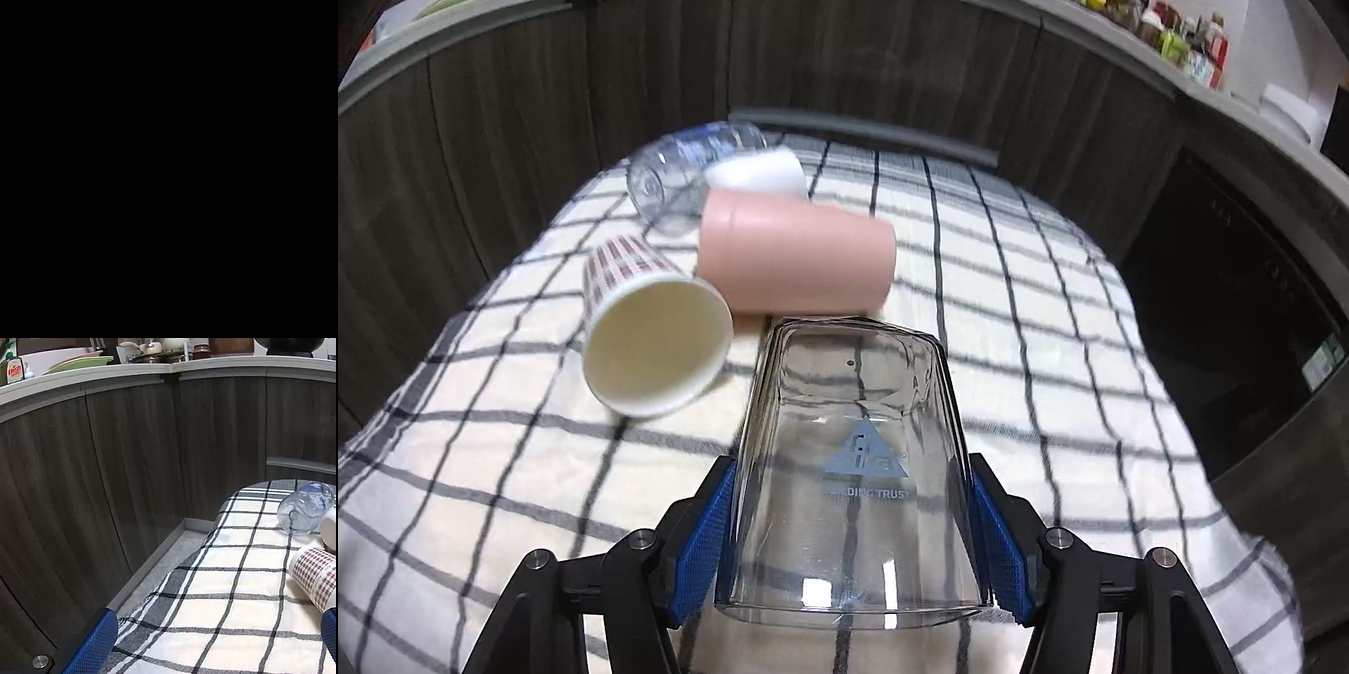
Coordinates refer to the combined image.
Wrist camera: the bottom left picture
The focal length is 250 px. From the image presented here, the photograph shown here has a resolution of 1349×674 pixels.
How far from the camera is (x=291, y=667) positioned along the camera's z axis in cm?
17.3

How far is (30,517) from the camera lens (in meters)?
0.526

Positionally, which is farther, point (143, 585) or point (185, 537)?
point (185, 537)

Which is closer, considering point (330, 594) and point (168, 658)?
point (330, 594)

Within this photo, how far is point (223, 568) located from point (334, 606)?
0.163m

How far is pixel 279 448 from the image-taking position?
829 millimetres

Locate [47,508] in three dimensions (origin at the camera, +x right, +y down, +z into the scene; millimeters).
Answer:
(-306, -3, 570)

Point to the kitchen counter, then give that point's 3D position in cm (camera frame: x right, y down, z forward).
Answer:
[222, 366], at (16.7, -51.3, 77.7)

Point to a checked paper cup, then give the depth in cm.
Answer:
[332, 583], 19.1 cm

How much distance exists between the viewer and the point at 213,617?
0.250 meters

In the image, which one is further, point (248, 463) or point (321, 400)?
point (248, 463)

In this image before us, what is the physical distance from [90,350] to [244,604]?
1.456m

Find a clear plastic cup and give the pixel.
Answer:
(304, 508)

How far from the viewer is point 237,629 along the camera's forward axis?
0.750 feet

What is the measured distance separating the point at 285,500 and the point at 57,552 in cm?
55.9

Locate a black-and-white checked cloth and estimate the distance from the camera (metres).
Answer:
[222, 668], 0.192 metres

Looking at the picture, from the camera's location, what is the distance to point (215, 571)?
12.46 inches

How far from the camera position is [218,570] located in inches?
12.56

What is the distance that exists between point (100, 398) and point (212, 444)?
49.8 centimetres

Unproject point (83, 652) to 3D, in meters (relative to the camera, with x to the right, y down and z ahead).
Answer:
(-0.034, 0.051, 0.074)

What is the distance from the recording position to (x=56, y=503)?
594mm
